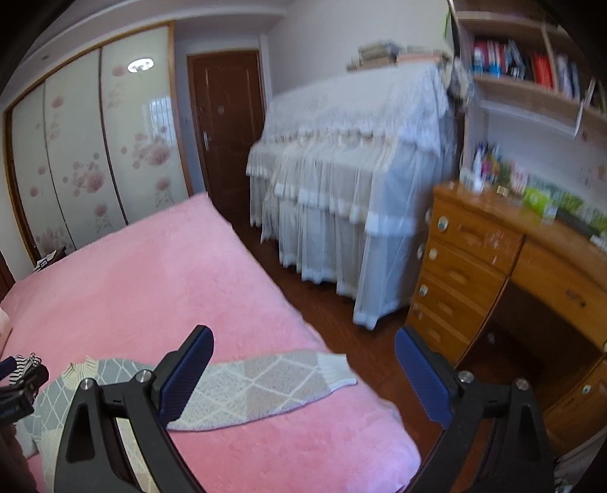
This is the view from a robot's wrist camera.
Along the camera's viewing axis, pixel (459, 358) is 28.8 inches out.
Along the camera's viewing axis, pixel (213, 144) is 93.7 inches out.
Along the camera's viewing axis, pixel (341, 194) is 37.0 inches out.
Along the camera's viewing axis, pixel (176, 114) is 60.3 inches out.
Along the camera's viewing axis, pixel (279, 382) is 14.3 inches out.
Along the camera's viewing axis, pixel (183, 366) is 2.9 inches out.
